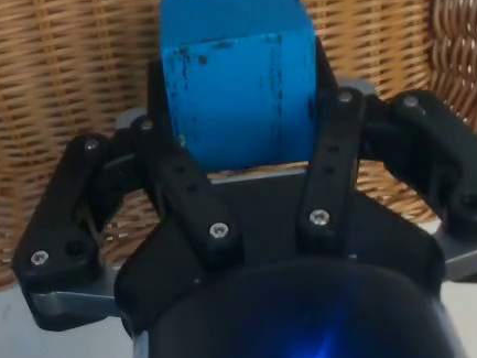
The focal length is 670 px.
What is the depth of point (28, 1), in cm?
29.7
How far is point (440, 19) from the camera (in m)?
0.32
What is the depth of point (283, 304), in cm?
11.5
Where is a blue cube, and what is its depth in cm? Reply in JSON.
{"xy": [238, 44], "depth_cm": 18.5}
